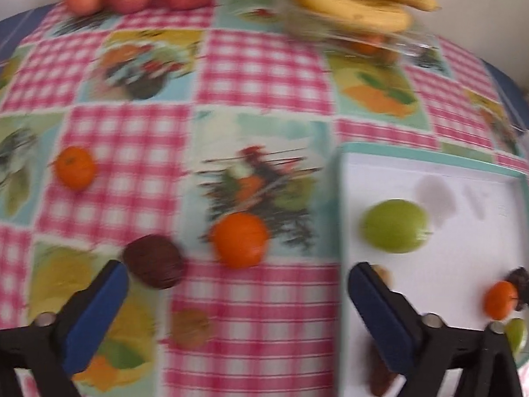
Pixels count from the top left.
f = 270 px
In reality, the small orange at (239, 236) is 34 millimeters wide.
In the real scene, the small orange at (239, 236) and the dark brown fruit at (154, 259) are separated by 53 millimeters, point to point.
